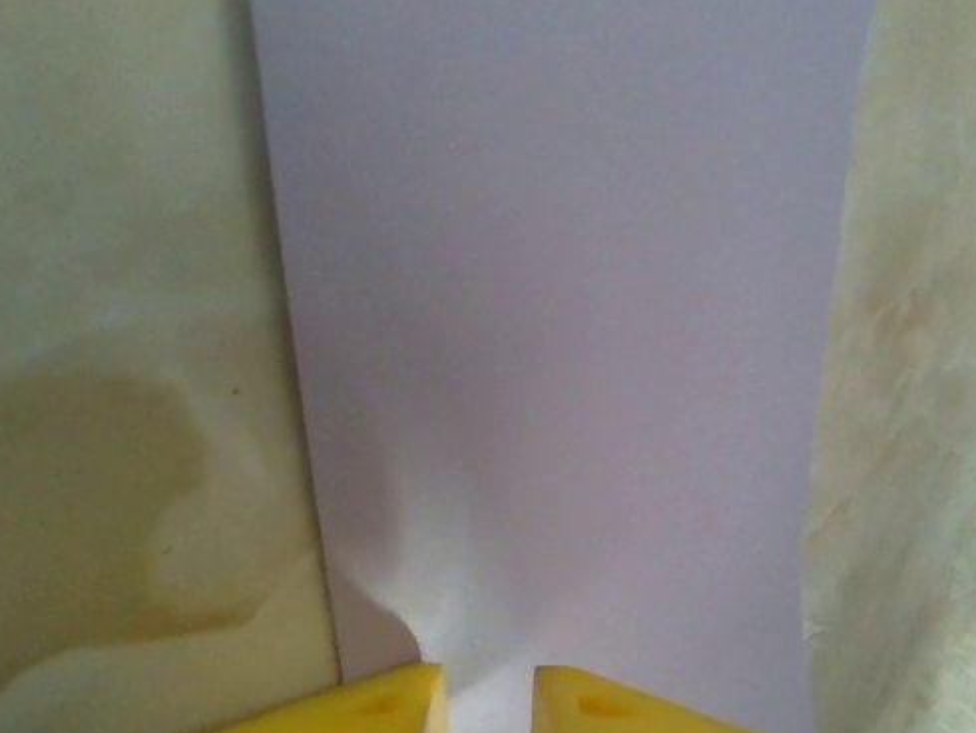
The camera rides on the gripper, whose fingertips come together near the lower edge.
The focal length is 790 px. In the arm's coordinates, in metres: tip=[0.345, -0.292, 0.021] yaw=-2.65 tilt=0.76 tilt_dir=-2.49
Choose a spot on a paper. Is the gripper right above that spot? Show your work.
Paper: at (562, 160)
Spot straight below the gripper: (461, 684)
Gap right in the picture ≈ 0.014 m
Gap up in the picture ≈ 0.062 m
Picture right, in the arm's axes = (cos(yaw), sin(yaw)) = (cos(-2.65), sin(-2.65)) = (-0.882, -0.472)
Picture up, in the arm's axes = (-sin(yaw), cos(yaw)) = (0.472, -0.882)
Move = gap right × picture right + gap up × picture up = 0.014 × (-0.882, -0.472) + 0.062 × (0.472, -0.882) = (0.017, -0.061) m
New position = tip + move = (0.345, -0.292) + (0.017, -0.061) = (0.362, -0.353) m
Length of the move = √(0.017² + (-0.061)²) = 0.063 m
Lined up (within 0.02 m)? 0.063 ≥ 0.02, so no
